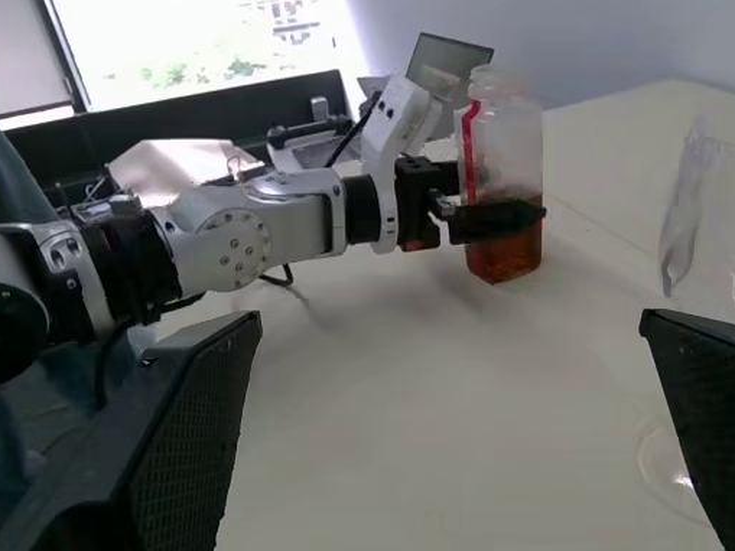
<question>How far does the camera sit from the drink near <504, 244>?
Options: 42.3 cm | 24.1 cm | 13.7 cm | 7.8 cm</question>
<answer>42.3 cm</answer>
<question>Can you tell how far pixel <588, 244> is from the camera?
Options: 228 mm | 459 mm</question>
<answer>459 mm</answer>
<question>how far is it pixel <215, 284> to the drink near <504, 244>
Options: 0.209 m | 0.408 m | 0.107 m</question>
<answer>0.209 m</answer>
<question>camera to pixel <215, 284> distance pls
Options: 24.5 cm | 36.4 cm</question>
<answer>36.4 cm</answer>
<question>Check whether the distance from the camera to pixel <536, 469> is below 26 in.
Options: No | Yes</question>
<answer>Yes</answer>
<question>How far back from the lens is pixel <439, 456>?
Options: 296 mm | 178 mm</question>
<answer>296 mm</answer>
